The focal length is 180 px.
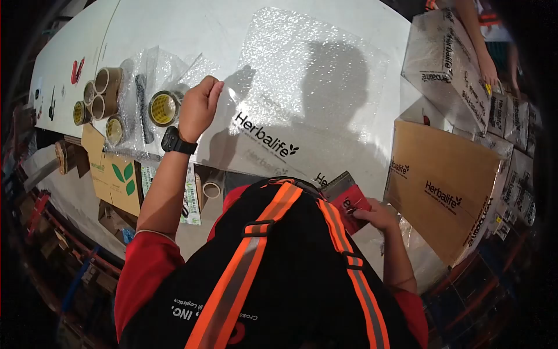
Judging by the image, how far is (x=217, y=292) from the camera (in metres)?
0.155

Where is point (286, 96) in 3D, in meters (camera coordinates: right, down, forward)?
(0.030, -0.218, 0.449)

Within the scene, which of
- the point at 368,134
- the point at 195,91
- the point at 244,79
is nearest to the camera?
the point at 195,91

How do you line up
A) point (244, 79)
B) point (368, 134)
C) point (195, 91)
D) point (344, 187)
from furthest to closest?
point (368, 134) > point (244, 79) > point (344, 187) > point (195, 91)

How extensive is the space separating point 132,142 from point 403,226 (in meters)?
1.363

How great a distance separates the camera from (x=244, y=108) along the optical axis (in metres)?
0.457

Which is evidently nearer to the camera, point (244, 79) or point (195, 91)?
point (195, 91)

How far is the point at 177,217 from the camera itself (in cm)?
31.9

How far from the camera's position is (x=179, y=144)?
0.872ft

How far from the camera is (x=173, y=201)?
0.965ft

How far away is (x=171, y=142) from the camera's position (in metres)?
0.260

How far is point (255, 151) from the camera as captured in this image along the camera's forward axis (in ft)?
1.693

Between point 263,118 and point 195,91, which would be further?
point 263,118

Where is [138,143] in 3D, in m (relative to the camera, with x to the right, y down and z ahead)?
(-0.422, -0.102, 0.426)

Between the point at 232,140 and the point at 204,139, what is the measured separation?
3.38 inches

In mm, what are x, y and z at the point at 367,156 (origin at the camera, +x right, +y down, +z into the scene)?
(305, -67, 534)

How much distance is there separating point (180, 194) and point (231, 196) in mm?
197

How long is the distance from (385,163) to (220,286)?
2.047 feet

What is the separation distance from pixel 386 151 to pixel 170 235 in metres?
0.683

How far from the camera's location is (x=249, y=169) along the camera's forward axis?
0.533 metres

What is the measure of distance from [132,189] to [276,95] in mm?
857

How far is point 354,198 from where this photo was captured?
1.234ft
